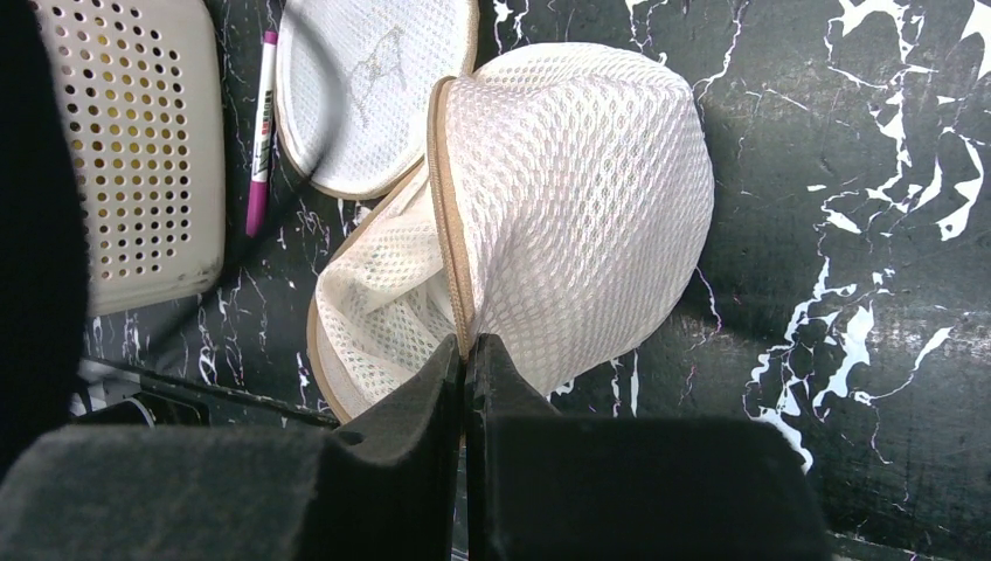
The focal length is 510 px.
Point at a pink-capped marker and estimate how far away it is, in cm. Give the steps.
Position in the image: (267, 82)
Endpoints: (254, 235), (272, 32)
Size in the image = √((272 − 254)² + (235 − 32)²) = 204 px
Physical size ≈ 13.9 cm
Distance = focal length × physical size / size in the image = 510 × 13.9 / 204 = 34.8 cm
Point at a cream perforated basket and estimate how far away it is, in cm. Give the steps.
Position in the image: (132, 49)
Endpoints: (73, 156), (221, 127)
Size in the image = √((221 − 73)² + (156 − 127)²) = 151 px
Physical size ≈ 9.3 cm
Distance = focal length × physical size / size in the image = 510 × 9.3 / 151 = 31.4 cm
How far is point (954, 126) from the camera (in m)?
0.174
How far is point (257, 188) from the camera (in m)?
0.360
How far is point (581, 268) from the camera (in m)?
0.155
